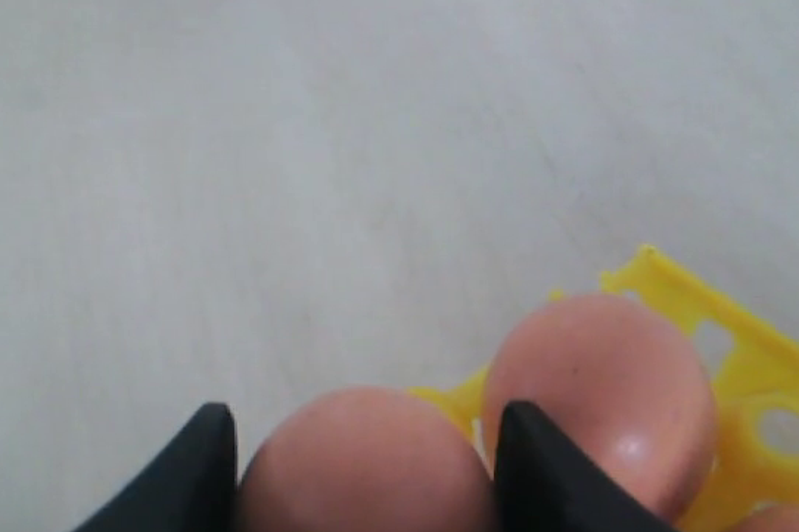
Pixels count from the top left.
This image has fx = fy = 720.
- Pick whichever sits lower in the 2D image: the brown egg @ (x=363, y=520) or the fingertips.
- the brown egg @ (x=363, y=520)
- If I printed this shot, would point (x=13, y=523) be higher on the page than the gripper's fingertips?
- no
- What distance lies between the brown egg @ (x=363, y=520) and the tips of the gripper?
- roughly 29 mm
